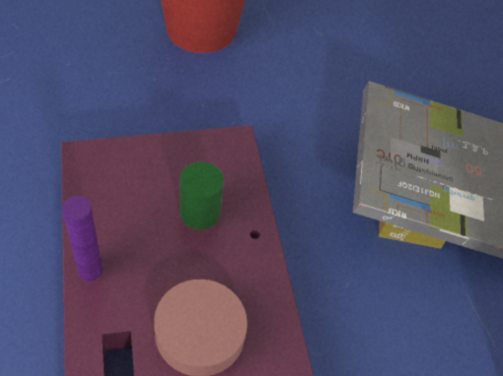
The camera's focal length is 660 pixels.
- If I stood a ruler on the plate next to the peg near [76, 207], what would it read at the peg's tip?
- 6.2 cm
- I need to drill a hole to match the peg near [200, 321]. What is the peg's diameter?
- 4.7 cm
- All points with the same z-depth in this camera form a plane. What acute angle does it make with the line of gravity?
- 54°
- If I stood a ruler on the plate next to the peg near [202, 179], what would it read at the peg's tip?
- 3.3 cm
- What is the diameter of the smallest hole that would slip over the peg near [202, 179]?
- 2.4 cm
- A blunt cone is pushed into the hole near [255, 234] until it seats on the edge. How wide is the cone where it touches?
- 0.6 cm
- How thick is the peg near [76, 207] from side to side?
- 1.3 cm
